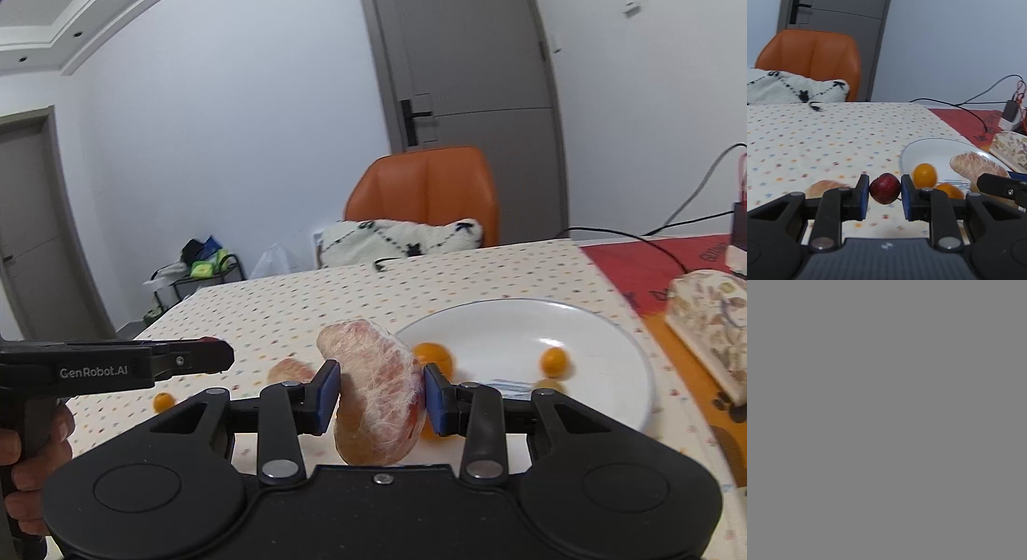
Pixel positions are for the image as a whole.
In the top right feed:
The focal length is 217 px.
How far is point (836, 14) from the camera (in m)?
1.498
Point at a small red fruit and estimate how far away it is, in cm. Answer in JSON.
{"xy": [885, 188], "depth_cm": 13.4}
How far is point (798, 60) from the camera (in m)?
0.877
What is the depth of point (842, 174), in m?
0.308
